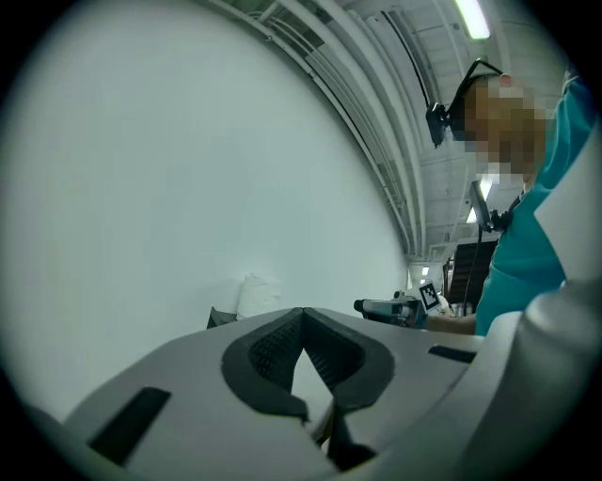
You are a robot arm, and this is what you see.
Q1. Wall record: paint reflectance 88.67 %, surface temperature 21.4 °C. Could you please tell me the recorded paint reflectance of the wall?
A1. The wall's recorded paint reflectance is 88.67 %.

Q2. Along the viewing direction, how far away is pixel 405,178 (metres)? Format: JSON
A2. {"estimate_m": 1.204}

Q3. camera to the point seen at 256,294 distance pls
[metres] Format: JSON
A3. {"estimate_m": 0.299}

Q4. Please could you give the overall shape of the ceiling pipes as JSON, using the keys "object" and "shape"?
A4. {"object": "ceiling pipes", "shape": "long and tubular"}

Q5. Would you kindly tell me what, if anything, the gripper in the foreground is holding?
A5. The gripper doesn't appear to be clearly holding any object.

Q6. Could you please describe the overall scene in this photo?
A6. This is a wide fisheye view of an indoor space with a plain pale wall, and pipes and lights along the ceiling. A person in a teal top, wearing a head-mounted device, stands on the right beside a pale work surface. Dark gripper fingers are visible at the bottom of the view.

